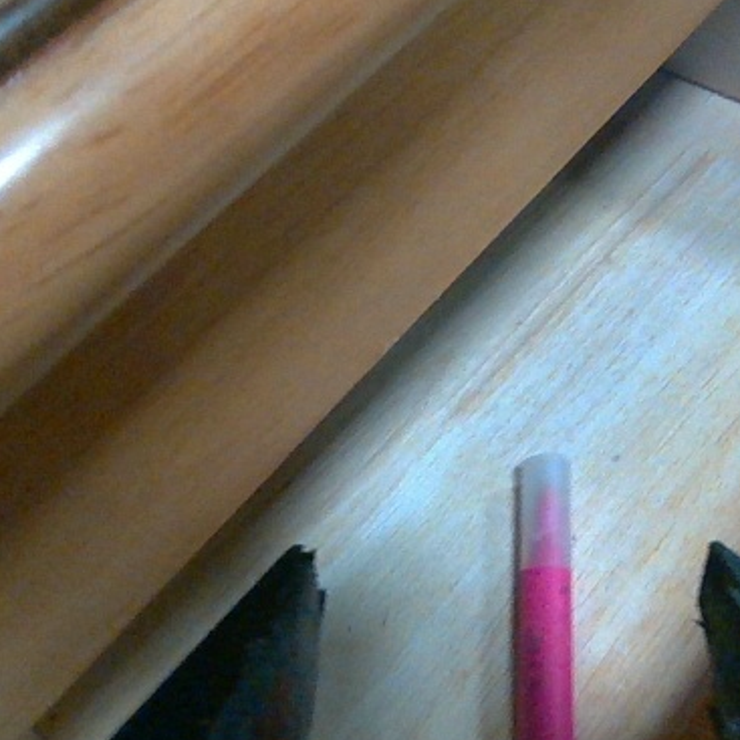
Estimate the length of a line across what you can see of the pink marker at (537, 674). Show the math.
Actual size ≈ 1.7 cm
Edge pixels: (513, 674), (573, 674)
Apparent size = 573 − 513 = 60 px
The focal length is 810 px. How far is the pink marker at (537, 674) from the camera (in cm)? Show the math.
Depth = focal length × actual size / apparent size = 810 × 1.7 / 60 = 22.9 cm
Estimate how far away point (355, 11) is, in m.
0.079
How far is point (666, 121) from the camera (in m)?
0.313
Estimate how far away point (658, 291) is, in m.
0.287
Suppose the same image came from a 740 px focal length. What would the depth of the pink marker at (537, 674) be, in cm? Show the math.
Depth = focal length × actual size / apparent size = 740 × 1.7 / 60 = 21.0 cm
